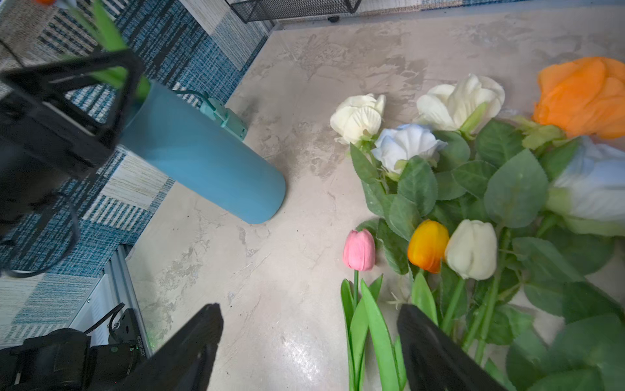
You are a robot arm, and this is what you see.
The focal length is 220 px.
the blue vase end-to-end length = 21 centimeters.
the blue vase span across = 8 centimeters.
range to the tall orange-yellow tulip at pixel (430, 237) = 21 centimeters.
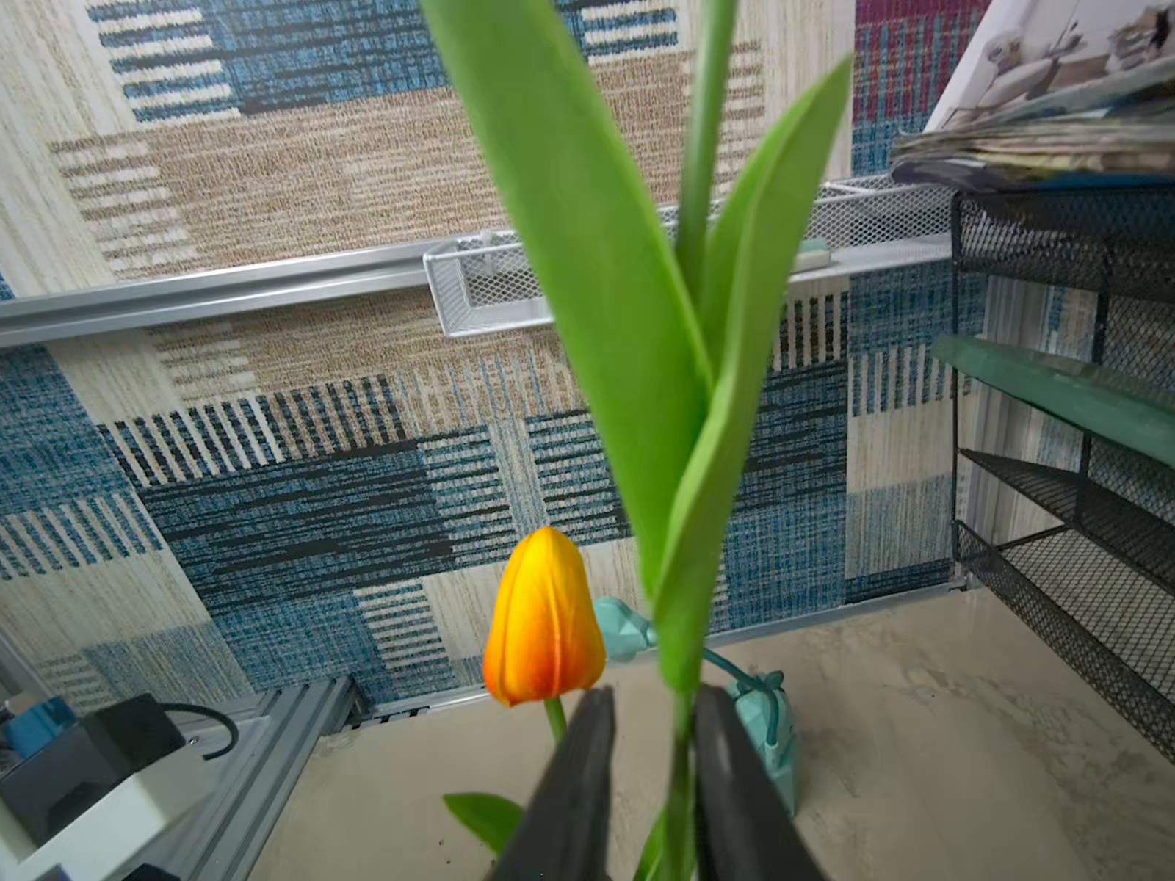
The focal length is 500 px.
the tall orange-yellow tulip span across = 3 centimeters.
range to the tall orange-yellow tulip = 13 centimeters.
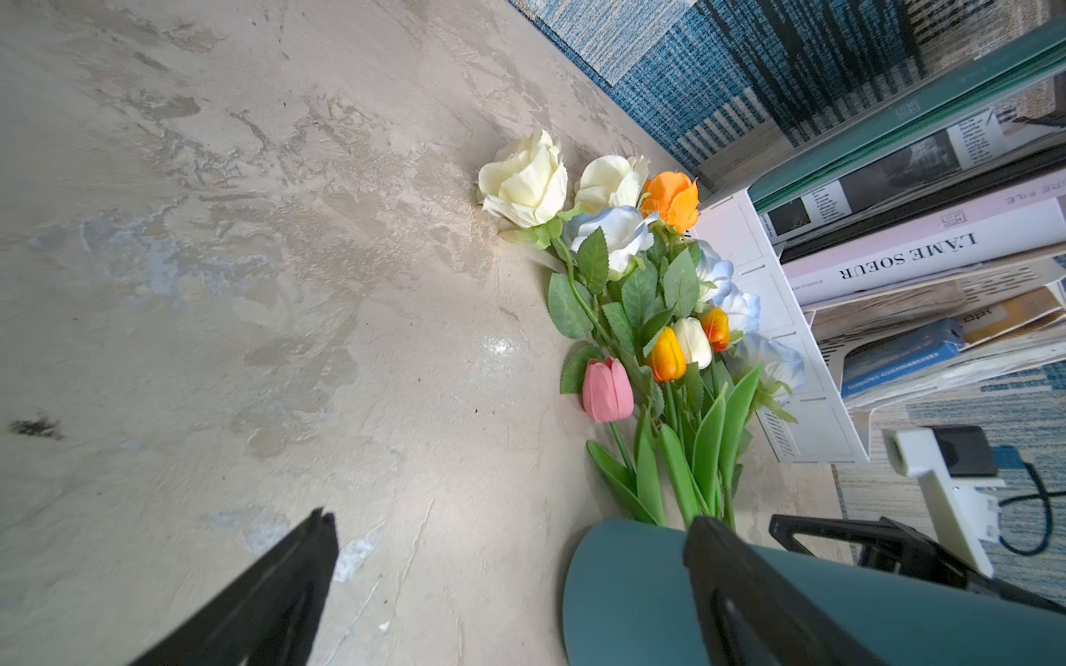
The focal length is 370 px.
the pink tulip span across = 3 centimeters.
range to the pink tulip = 27 centimeters.
